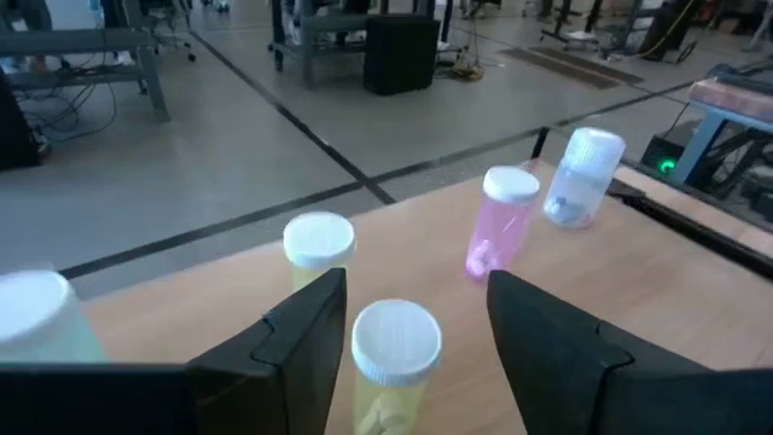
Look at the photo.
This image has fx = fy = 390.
Suppose something hits the white cap near (395, 336) on the side opposite the pink bottle near (511, 185). Does the white cap near (395, 336) move left or right in the image?
(A) right
(B) left
Answer: (A)
Would pulling the white cap near (395, 336) toward the pink bottle near (511, 185) mean dragging it to the right in the image?
(A) yes
(B) no
Answer: (A)
